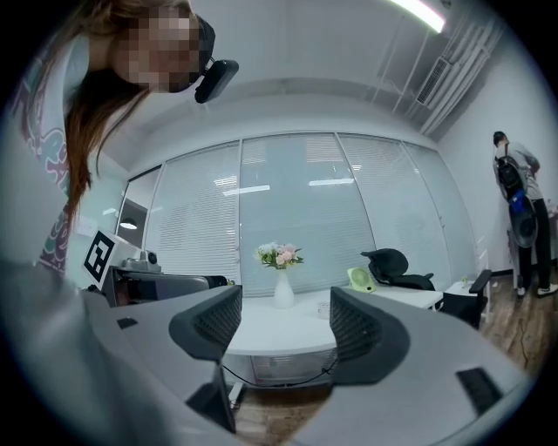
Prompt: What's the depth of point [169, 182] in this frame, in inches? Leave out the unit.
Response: 47.4

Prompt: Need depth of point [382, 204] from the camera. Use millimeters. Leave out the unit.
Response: 1039

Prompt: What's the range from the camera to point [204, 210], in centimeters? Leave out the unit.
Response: 107.2

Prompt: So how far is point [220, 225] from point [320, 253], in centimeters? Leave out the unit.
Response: 82.7

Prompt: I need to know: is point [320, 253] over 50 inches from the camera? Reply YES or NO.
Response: NO

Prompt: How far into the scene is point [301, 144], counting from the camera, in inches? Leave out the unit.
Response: 49.7

